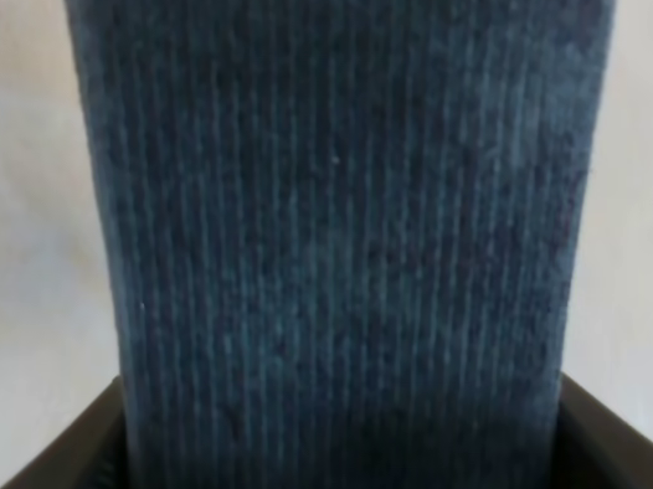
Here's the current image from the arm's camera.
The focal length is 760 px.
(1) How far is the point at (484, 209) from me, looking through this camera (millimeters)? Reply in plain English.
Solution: In this image, the depth of the point at (484, 209) is roughly 90 mm.
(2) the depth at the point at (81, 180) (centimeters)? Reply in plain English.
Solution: Looking through the camera, the point at (81, 180) is about 23.6 cm away.
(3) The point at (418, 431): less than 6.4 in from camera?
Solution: Yep
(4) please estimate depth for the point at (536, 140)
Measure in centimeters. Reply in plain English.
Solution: The camera is separated from the point at (536, 140) by 8.8 cm.
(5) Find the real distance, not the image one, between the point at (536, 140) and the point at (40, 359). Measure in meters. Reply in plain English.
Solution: Taking depth into account, the point at (536, 140) and the point at (40, 359) are 0.207 m apart.
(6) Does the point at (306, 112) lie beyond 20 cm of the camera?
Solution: Nope
